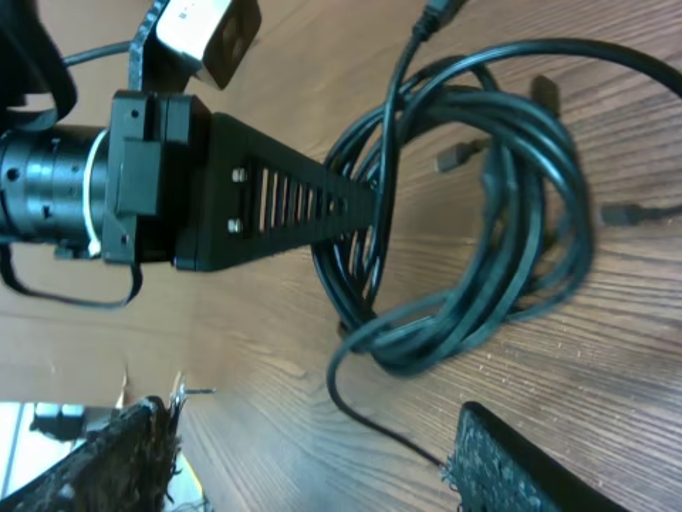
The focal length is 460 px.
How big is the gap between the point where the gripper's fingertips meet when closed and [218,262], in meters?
0.105

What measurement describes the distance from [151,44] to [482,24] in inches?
12.06

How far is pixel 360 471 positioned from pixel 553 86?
13.96 inches

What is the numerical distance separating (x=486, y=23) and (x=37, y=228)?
0.371 metres

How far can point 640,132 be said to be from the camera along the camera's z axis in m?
0.273

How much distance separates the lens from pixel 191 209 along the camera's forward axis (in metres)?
0.183

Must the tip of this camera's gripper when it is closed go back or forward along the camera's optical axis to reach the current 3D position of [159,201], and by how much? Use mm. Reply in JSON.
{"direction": "forward", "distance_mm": 66}

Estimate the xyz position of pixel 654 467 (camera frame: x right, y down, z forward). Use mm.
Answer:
(158, 107, 238)

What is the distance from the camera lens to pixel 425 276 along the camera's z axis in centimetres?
39.5

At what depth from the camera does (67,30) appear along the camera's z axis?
77.4 cm

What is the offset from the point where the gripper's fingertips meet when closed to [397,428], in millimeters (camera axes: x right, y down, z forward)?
(51, 111, 296)

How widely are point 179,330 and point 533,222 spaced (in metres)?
0.844

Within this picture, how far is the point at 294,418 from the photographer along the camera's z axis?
53.4cm

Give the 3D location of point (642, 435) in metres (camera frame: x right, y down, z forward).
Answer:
(0.156, 0.093, 0.244)

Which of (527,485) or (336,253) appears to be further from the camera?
(336,253)

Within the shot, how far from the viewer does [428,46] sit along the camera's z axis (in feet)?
1.470

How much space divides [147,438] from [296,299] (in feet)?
1.663

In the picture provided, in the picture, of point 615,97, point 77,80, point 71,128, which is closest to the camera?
point 71,128

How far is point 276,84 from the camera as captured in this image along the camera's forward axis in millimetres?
773

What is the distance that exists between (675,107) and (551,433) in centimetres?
19.9

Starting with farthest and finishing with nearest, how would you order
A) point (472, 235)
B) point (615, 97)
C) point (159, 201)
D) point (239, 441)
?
point (239, 441) > point (472, 235) > point (615, 97) > point (159, 201)

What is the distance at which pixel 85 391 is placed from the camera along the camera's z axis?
2.704 ft

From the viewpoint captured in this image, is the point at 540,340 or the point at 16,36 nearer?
the point at 16,36

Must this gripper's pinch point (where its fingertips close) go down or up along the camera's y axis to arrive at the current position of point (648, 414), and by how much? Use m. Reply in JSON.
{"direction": "down", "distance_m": 0.048}

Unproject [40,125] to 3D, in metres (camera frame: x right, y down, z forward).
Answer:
(-0.129, -0.056, 0.191)

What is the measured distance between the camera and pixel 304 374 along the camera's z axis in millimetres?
533
